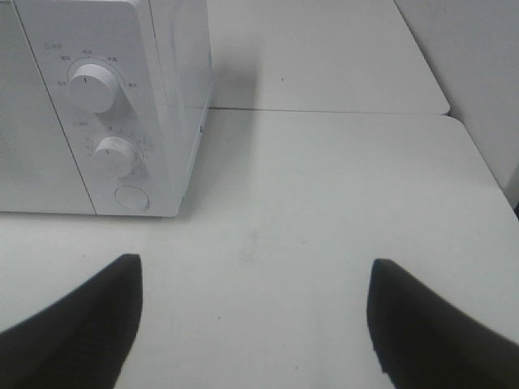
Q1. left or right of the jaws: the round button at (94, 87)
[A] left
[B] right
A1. A

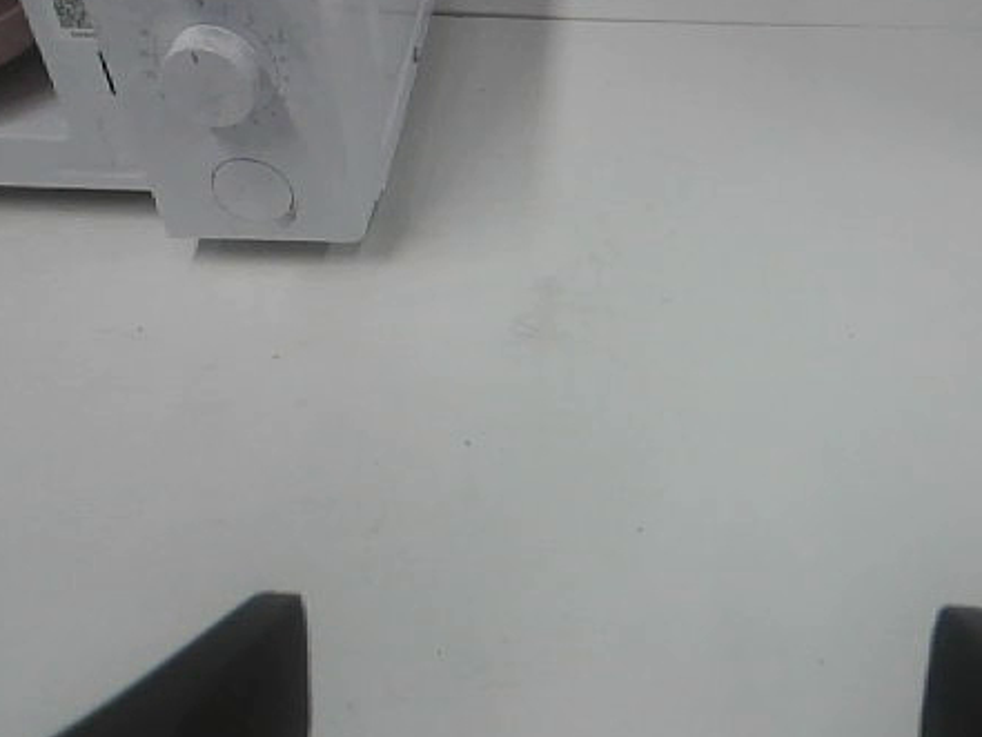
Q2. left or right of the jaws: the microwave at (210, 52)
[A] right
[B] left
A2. B

